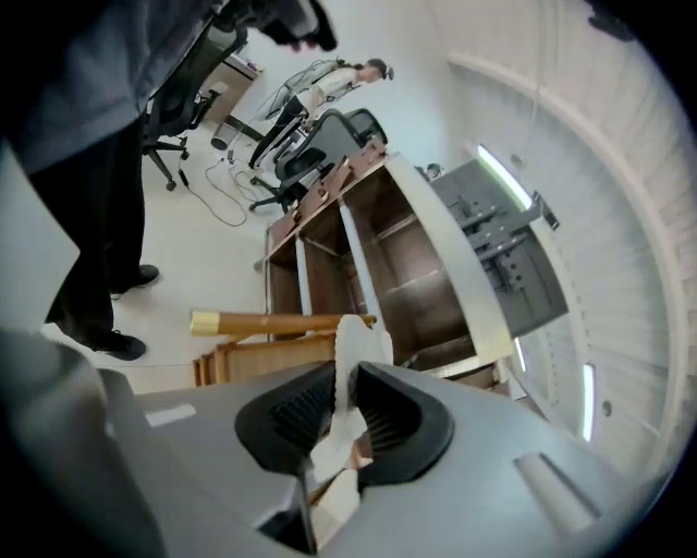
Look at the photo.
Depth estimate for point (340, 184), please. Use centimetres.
About 70.0 cm.

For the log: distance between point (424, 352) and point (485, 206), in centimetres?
About 95.3 cm, straight-line.

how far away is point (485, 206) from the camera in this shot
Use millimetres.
Its depth is about 809 mm.

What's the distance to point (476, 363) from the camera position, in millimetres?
Close to 294 mm.

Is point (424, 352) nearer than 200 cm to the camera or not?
Yes

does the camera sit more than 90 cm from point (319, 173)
Yes

